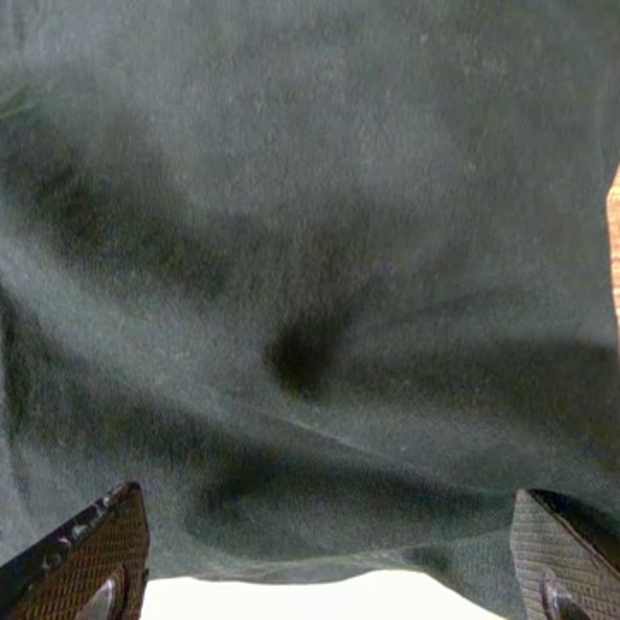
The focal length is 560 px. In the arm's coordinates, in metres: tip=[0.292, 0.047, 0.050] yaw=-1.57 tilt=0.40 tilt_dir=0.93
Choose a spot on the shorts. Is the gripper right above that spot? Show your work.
Shorts: pixel (279, 259)
Spot straight below the gripper: (406, 410)
Gap right in the image ≈ -0.038 m
Gap up in the image ≈ 0.036 m
Image right, in the arm's axes = (cos(yaw), sin(yaw)) = (cos(-1.57), sin(-1.57)) = (0.001, -1.000)
Image up, in the arm's axes = (-sin(yaw), cos(yaw)) = (1.000, 0.001)
Move = gap right × image right + gap up × image up = -0.038 × (0.001, -1.000) + 0.036 × (1.000, 0.001) = (0.036, 0.038) m
Goal = tip + move = (0.292, 0.047) + (0.036, 0.038) = (0.328, 0.085) m
Length of the move = √(0.036² + 0.038²) = 0.052 m
Lined up (within 0.02 m)? 0.052 ≥ 0.02, so no
